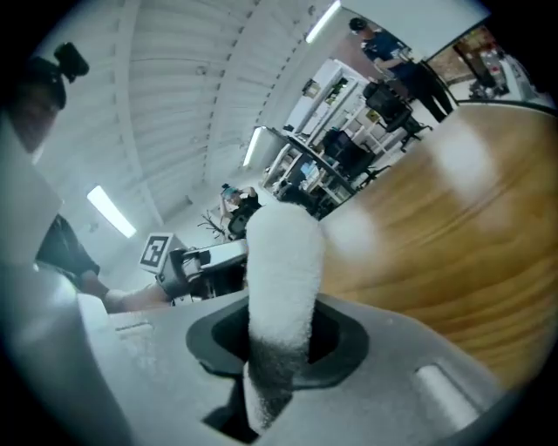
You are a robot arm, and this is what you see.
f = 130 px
1. Distance of the cloth @ column 282, row 270 from the lens? Measure in m.
0.07 metres
2. Along the viewing direction, how far away is the spot at column 298, row 119? Measure in m.
3.93 metres
3. need distance the spot at column 378, row 254 to the cloth @ column 282, row 270
Measure in m.
0.22 metres
4. How much distance separates the camera from the spot at column 251, row 140? Measure in m.
2.83 metres
